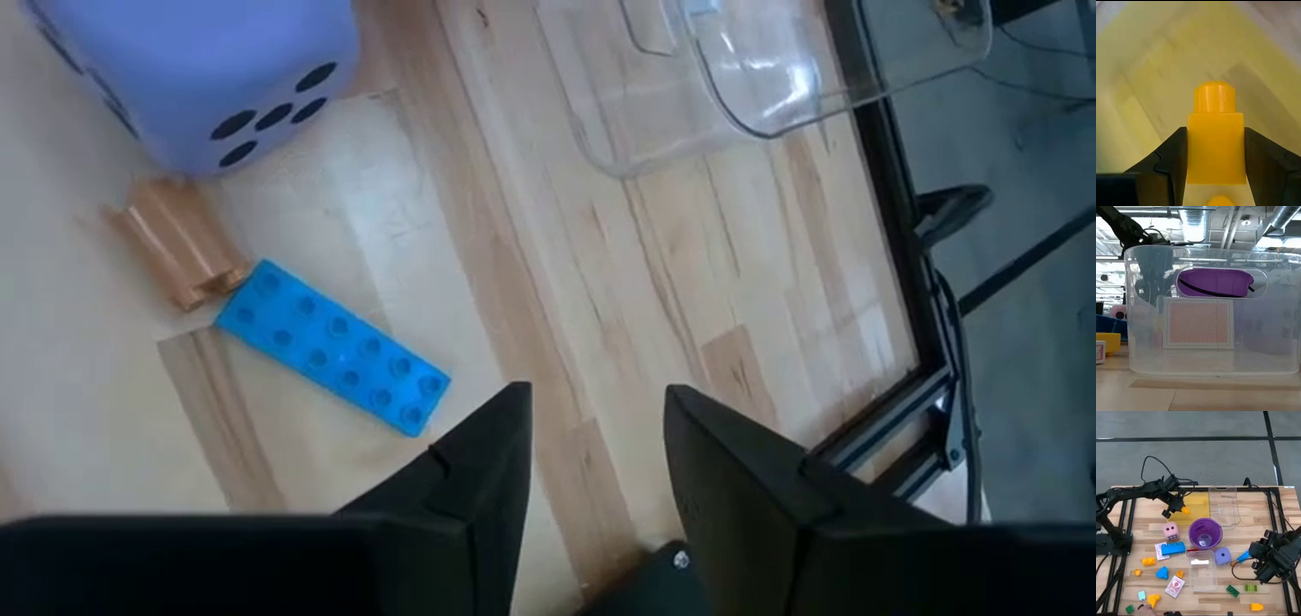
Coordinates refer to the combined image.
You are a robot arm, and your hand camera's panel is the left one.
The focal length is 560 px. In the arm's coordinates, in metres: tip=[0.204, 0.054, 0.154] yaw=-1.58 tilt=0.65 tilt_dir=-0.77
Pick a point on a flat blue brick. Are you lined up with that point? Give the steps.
Flat blue brick: pixel (335, 348)
Where the gripper would land, going straight down: (405, 379)
Offset right in the picture ≈ -0.031 m
Offset up in the picture ≈ 0.014 m
Picture right, in the arm's axes = (cos(yaw), sin(yaw)) = (cos(-1.58), sin(-1.58)) = (-0.009, -1.000)
Picture up, in the arm's axes = (-sin(yaw), cos(yaw)) = (1.000, -0.009)
Move = offset right × picture right + offset up × picture up = -0.031 × (-0.009, -1.000) + 0.014 × (1.000, -0.009) = (0.014, 0.031) m
New position = tip + move = (0.204, 0.054) + (0.014, 0.031) = (0.218, 0.085) m
Distance to move = √(0.014² + 0.031²) = 0.034 m
Lined up (within 0.02 m)? 0.034 ≥ 0.02, so no
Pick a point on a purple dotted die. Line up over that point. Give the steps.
Purple dotted die: pixel (208, 60)
Where the gripper would land, going straight down: (405, 379)
Offset right in the picture ≈ -0.078 m
Offset up in the picture ≈ 0.094 m
Picture right, in the arm's axes = (cos(yaw), sin(yaw)) = (cos(-1.58), sin(-1.58)) = (-0.009, -1.000)
Picture up, in the arm's axes = (-sin(yaw), cos(yaw)) = (1.000, -0.009)
Move = offset right × picture right + offset up × picture up = -0.078 × (-0.009, -1.000) + 0.094 × (1.000, -0.009) = (0.095, 0.077) m
New position = tip + move = (0.204, 0.054) + (0.095, 0.077) = (0.299, 0.131) m
Distance to move = √(0.095² + 0.077²) = 0.122 m
Already lined up (within 0.02 m)? 0.122 ≥ 0.02, so no
